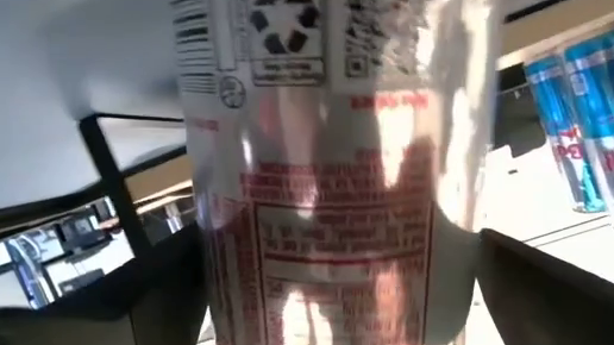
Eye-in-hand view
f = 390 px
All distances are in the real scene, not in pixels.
Prompt: Any idea how far the spot at (557, 79) is from the spot at (343, 6)?
Response: 28.0 cm

Prompt: Checking: how far is the spot at (457, 289) from my camera right now?
Response: 8.3 cm

Prompt: How far apart, point to point, are the spot at (32, 183) and the spot at (603, 8)?
Response: 35.4 cm

